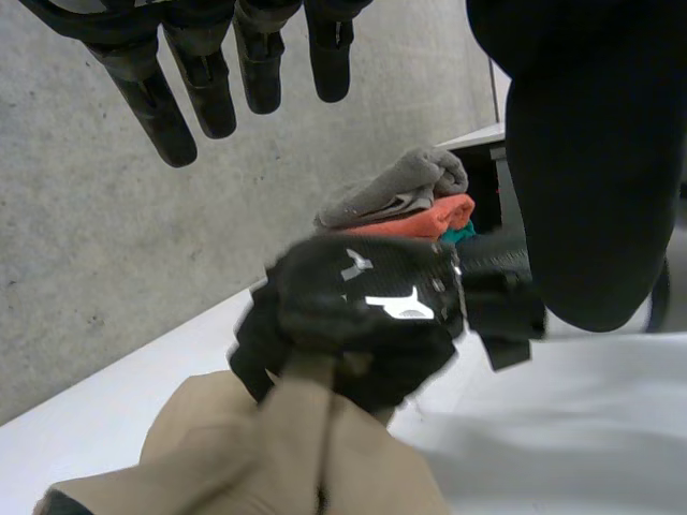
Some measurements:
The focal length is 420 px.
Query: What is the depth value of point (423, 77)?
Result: 1.68 m
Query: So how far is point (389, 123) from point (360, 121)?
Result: 0.19 m
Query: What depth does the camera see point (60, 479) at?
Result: 0.40 m
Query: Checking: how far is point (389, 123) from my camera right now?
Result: 1.43 m
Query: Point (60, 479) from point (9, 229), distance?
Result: 0.34 m
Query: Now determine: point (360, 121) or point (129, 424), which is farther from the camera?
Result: Point (360, 121)
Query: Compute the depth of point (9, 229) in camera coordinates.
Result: 0.55 m
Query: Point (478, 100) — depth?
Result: 2.30 m
